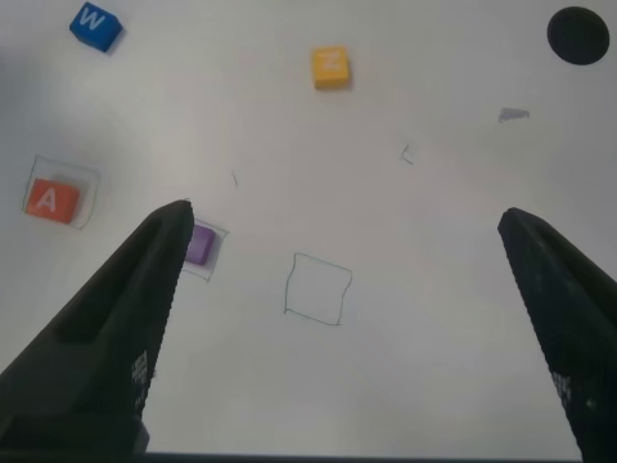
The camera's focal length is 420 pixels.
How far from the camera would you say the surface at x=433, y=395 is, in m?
Depth: 0.331 meters.
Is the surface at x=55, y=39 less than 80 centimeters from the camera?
yes
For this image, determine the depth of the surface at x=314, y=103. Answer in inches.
Somewhere near 14.4 inches.
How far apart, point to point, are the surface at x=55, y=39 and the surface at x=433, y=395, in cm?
That's roughly 44.2 centimeters.
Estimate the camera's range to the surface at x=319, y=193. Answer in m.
About 0.353 meters.
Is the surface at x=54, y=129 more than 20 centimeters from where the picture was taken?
yes
